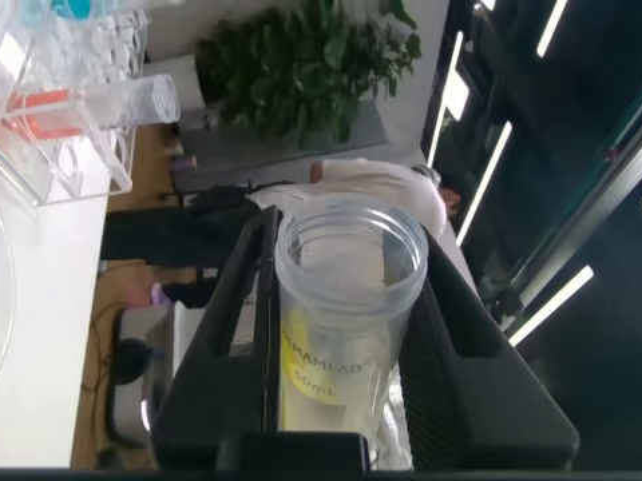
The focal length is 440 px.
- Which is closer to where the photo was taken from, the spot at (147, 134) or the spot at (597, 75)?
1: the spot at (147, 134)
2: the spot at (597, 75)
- 1
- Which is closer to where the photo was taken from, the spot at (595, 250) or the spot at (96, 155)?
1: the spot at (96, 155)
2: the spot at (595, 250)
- 1
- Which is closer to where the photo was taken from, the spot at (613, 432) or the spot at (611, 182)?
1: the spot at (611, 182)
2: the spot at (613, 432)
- 1
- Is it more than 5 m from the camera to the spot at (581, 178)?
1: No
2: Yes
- 1
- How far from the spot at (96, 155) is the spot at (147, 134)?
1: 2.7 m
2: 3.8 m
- 1
